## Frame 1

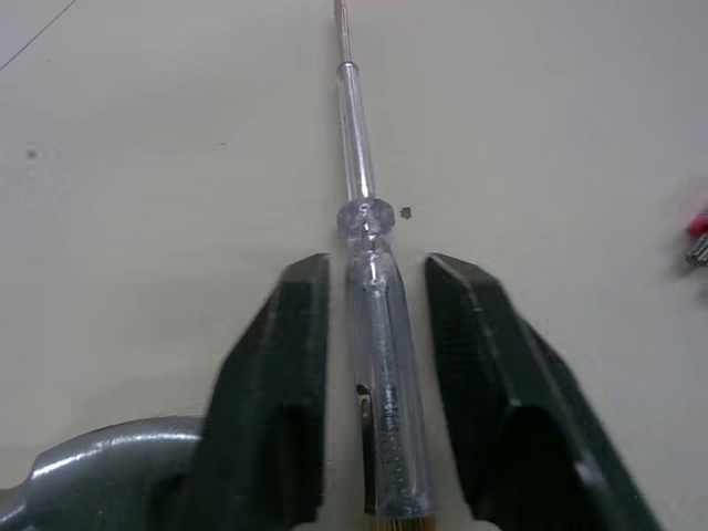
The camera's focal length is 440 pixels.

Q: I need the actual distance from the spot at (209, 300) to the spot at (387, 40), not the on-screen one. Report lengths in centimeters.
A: distance from the spot at (209, 300) to the spot at (387, 40) is roughly 9.3 centimetres
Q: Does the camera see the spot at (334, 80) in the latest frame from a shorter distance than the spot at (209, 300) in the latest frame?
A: no
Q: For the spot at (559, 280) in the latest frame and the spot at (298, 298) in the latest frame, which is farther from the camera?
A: Ranking the spot at (559, 280) in the latest frame and the spot at (298, 298) in the latest frame by depth, the farther comes out as the spot at (559, 280) in the latest frame.
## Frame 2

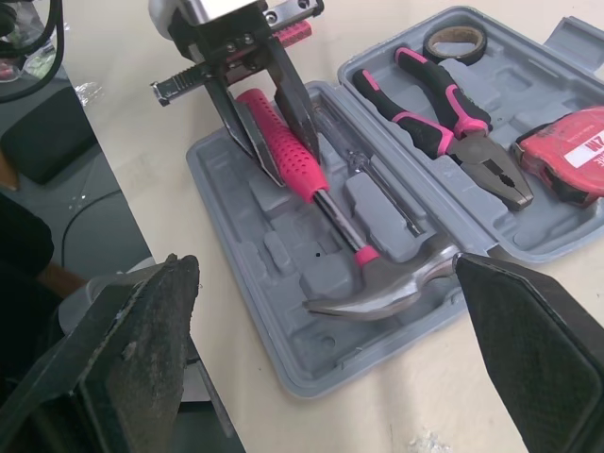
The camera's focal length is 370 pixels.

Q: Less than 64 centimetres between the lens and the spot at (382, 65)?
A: yes
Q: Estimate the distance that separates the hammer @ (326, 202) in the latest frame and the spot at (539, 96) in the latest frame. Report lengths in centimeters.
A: The direct distance between the hammer @ (326, 202) in the latest frame and the spot at (539, 96) in the latest frame works out to 16.4 centimetres.
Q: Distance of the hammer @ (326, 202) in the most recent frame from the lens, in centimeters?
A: The depth of the hammer @ (326, 202) in the most recent frame is 21.3 centimetres.
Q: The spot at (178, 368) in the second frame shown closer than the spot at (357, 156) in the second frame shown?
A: yes
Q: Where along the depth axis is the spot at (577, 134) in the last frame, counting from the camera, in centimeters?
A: The distance between the camera and the spot at (577, 134) in the last frame comes out to 20.9 centimetres.
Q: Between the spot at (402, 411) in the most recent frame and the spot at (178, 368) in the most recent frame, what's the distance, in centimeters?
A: Straight-line distance, the spot at (402, 411) in the most recent frame to the spot at (178, 368) in the most recent frame: 13.7 centimetres.
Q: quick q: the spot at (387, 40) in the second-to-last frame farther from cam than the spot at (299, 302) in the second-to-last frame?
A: yes
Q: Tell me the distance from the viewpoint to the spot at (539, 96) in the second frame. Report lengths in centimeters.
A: Relative to the camera, the spot at (539, 96) in the second frame sits at a depth of 24.3 centimetres.
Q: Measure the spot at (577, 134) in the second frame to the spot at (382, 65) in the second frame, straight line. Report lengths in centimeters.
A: A straight line from the spot at (577, 134) in the second frame to the spot at (382, 65) in the second frame would be 14.5 centimetres long.
